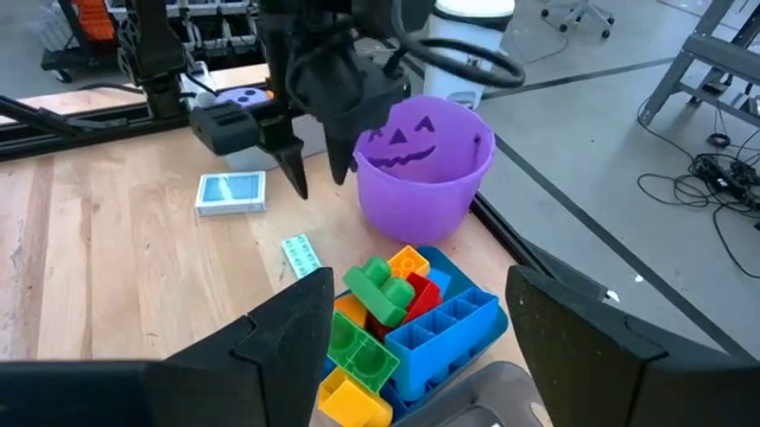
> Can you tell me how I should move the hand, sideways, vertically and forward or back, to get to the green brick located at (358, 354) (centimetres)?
Left 2.9 centimetres / down 14.9 centimetres / forward 14.6 centimetres
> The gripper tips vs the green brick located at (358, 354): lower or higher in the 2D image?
Higher
